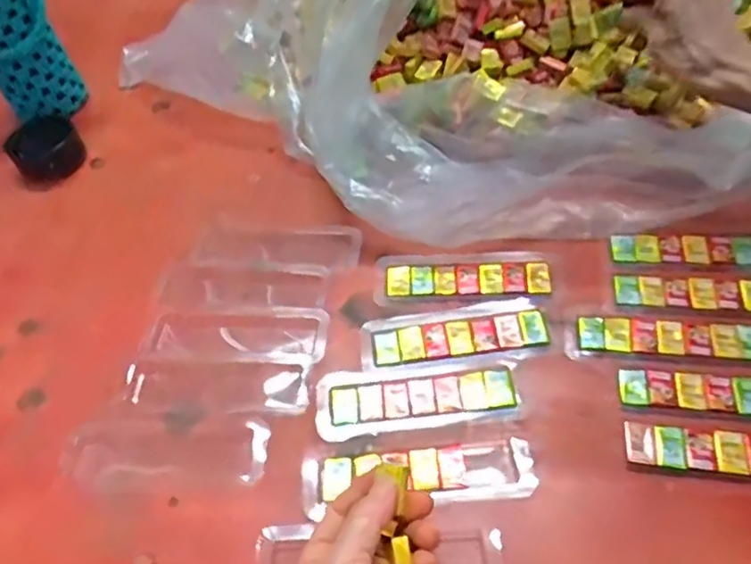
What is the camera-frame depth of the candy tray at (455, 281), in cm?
46.5
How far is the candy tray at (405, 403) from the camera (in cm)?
42.0
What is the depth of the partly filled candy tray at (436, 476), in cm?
38.7
